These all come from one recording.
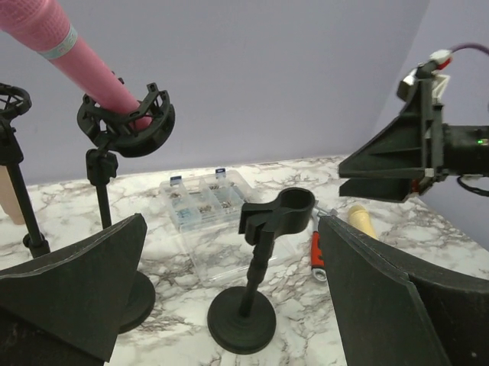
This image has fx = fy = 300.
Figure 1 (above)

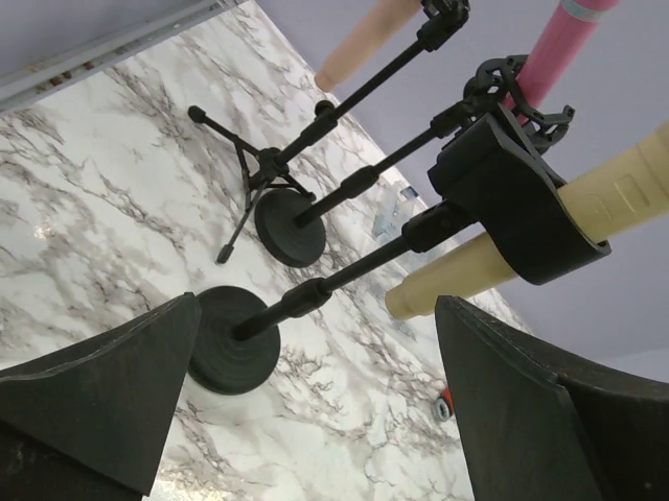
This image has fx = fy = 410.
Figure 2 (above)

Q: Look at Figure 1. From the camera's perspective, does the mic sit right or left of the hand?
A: Left.
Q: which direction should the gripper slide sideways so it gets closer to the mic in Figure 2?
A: Right.
